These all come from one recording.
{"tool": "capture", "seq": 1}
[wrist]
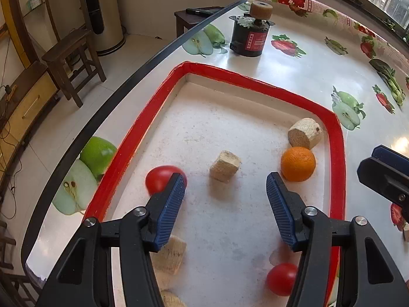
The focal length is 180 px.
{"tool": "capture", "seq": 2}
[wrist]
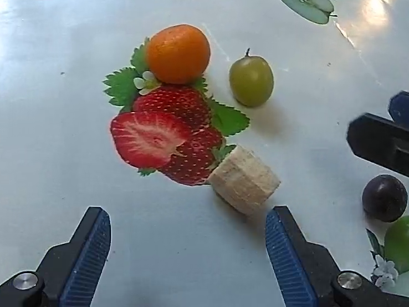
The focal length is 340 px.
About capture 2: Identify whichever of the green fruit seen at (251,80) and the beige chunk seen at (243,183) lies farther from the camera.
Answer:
The green fruit
